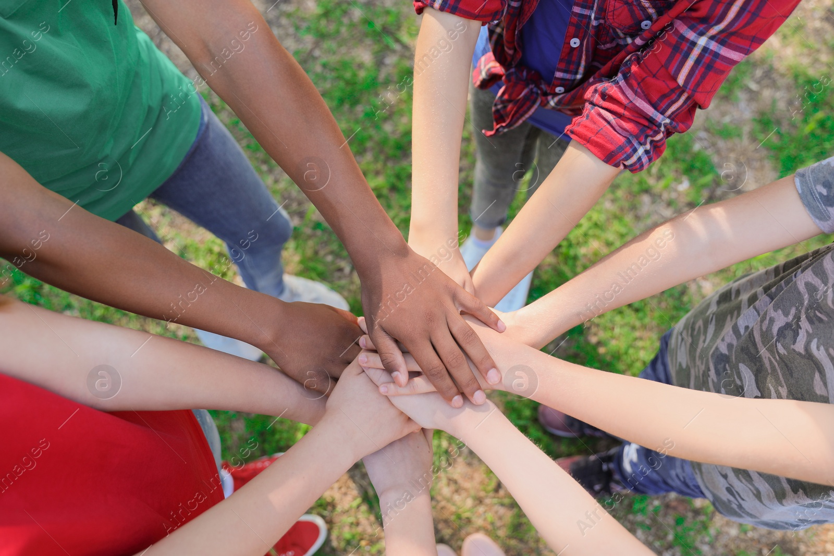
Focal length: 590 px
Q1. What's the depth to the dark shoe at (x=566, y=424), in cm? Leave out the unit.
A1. 124

